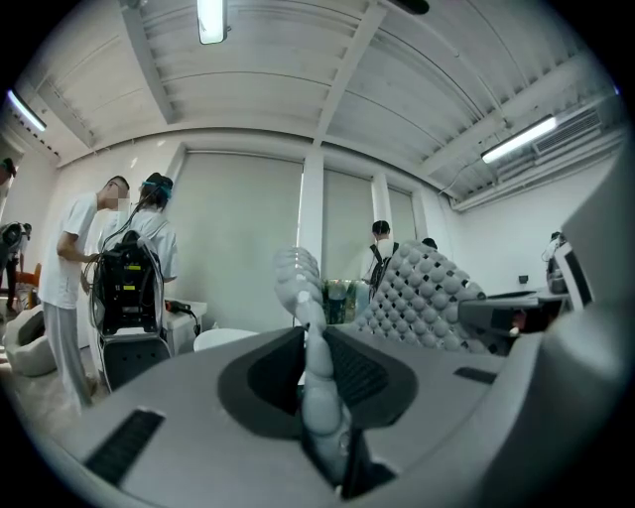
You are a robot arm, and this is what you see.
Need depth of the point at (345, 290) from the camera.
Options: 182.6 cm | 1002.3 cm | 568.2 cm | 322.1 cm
182.6 cm
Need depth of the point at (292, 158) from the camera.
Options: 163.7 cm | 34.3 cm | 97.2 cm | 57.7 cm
163.7 cm
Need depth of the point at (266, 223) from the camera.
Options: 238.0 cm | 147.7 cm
147.7 cm
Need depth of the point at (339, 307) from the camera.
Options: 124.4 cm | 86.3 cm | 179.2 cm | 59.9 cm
179.2 cm
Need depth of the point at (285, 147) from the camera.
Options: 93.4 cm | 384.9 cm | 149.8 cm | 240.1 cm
149.8 cm
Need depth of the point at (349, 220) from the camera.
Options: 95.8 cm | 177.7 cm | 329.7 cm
177.7 cm
